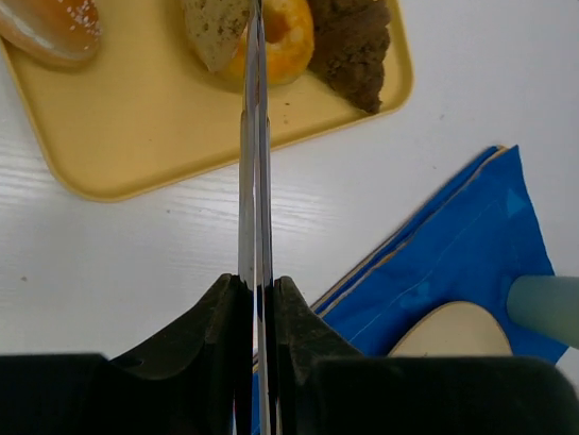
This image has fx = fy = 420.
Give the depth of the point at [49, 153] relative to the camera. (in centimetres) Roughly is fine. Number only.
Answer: 25
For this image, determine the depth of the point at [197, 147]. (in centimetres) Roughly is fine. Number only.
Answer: 29
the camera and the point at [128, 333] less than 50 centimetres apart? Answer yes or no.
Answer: yes
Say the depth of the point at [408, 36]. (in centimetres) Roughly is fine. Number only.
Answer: 39
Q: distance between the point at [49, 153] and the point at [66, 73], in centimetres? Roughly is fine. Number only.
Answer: 5
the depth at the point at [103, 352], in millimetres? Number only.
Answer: 268
